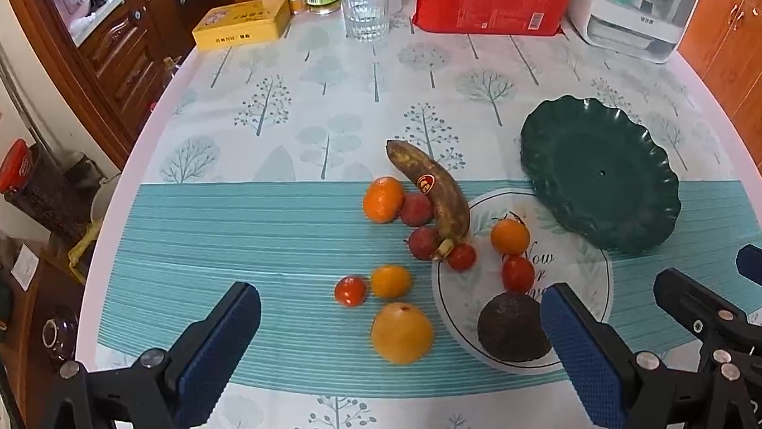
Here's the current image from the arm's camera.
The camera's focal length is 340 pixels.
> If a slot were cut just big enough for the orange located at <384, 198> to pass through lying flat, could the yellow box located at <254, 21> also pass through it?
No.
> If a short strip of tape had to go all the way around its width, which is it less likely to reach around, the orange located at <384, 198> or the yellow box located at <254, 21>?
The yellow box.
